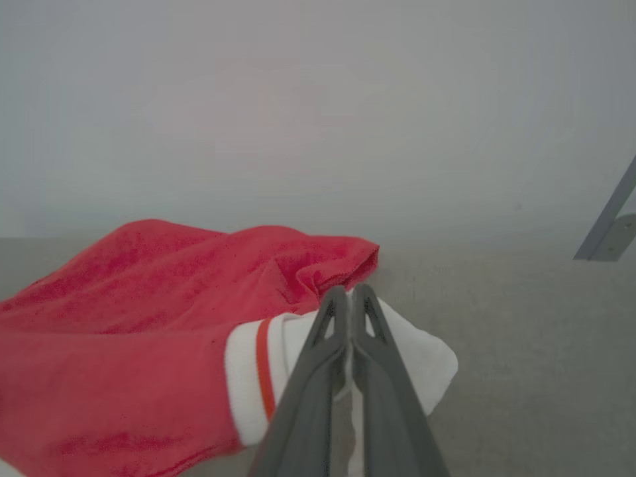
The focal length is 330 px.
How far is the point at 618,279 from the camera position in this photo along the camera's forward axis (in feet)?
0.911

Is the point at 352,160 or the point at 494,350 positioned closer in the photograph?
the point at 494,350

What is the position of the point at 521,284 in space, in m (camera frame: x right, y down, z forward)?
(0.191, 0.044, 0.296)

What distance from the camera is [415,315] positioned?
0.283m

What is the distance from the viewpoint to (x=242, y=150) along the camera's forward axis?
42.7 centimetres

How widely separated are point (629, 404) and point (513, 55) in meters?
0.300

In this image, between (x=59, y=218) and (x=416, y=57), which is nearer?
(x=416, y=57)

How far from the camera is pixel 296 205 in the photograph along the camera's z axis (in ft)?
1.558

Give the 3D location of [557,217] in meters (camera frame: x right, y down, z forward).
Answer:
(0.309, -0.027, 0.400)

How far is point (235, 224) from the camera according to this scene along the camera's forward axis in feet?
1.730

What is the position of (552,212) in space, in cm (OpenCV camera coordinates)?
(29.8, -3.3, 39.6)

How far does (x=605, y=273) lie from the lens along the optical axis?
281mm

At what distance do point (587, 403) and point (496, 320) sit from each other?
0.083m

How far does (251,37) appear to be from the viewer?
1.050 ft

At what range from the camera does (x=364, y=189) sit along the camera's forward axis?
433 millimetres

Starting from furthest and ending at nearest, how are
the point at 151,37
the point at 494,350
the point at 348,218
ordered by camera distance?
the point at 348,218 → the point at 151,37 → the point at 494,350

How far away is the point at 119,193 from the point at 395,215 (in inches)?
16.84

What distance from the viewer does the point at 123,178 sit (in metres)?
0.507

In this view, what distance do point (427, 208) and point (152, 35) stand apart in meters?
0.366

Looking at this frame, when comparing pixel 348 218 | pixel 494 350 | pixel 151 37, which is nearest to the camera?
pixel 494 350

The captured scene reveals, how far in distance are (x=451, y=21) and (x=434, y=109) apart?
0.082m

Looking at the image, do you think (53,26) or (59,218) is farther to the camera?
(59,218)

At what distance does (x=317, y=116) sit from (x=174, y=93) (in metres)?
0.166
